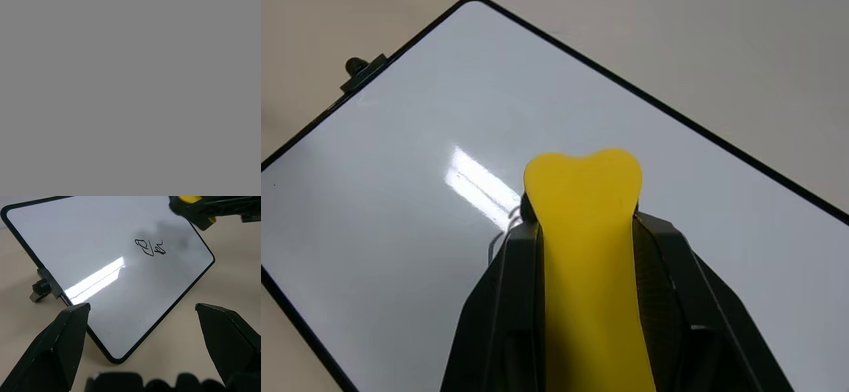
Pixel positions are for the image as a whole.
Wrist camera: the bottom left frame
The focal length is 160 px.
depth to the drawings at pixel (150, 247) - 9 in
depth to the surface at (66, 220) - 7 in
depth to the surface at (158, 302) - 8 in
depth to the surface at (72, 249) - 7 in
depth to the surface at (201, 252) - 11 in
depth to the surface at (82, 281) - 7 in
